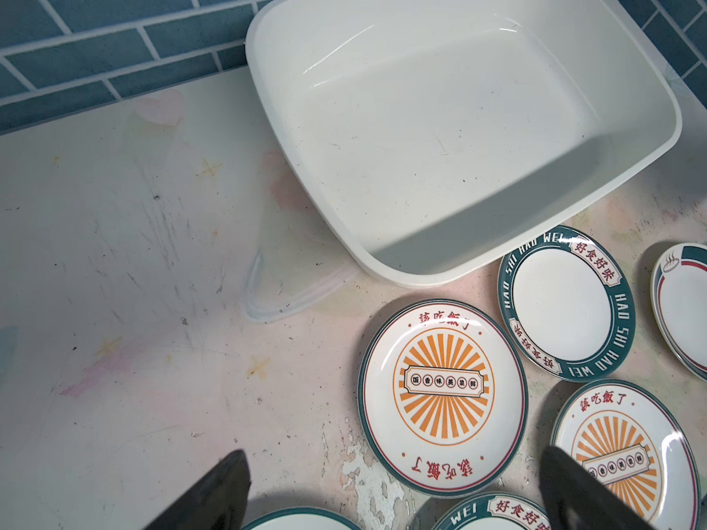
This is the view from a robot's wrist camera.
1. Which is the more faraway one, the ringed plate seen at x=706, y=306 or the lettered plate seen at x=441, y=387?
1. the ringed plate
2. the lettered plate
1. the ringed plate
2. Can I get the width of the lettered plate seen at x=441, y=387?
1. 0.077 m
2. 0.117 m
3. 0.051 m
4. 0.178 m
4. 0.178 m
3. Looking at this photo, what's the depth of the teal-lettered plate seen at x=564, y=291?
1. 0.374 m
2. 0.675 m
1. 0.374 m
